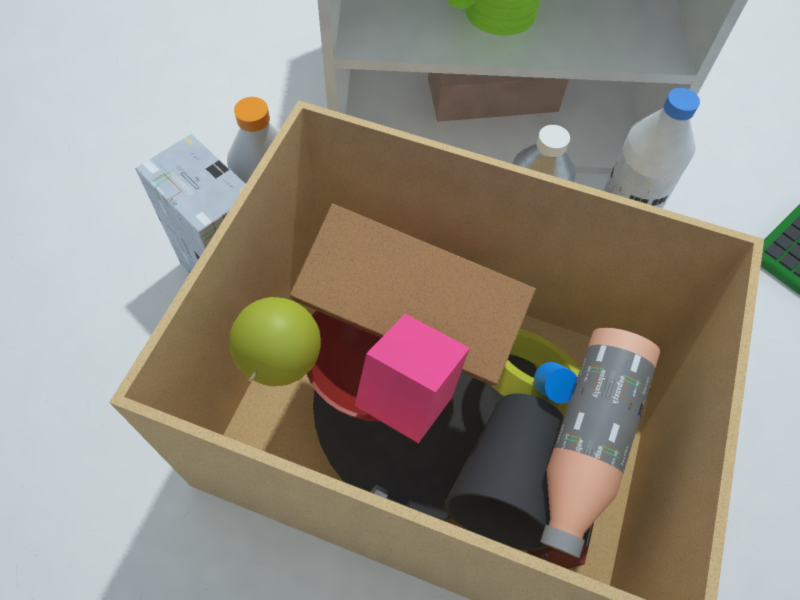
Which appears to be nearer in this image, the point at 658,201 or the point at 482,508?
the point at 482,508

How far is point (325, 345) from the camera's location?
582 millimetres

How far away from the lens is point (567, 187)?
0.55 m

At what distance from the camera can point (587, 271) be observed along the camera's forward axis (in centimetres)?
63.6

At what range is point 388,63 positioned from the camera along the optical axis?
707 mm

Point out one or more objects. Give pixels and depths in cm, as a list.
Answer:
- bottle [597,434]: 50.7 cm
- cylinder [555,382]: 56.8 cm

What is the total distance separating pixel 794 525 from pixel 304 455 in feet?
1.54

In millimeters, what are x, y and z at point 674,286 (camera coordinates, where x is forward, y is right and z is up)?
(608, 246, 12)

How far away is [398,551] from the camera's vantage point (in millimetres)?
529

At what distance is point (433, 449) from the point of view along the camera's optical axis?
66.0cm

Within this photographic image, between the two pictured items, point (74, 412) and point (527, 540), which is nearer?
point (527, 540)

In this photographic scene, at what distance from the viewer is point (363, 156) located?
614 mm

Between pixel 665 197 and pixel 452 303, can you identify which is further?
pixel 665 197

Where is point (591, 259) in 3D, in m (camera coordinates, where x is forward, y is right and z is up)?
(0.619, 0.175, 0.037)

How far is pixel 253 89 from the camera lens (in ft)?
2.96

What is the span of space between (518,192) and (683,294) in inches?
7.12

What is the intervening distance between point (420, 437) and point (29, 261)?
531 mm

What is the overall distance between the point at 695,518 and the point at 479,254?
31.5cm
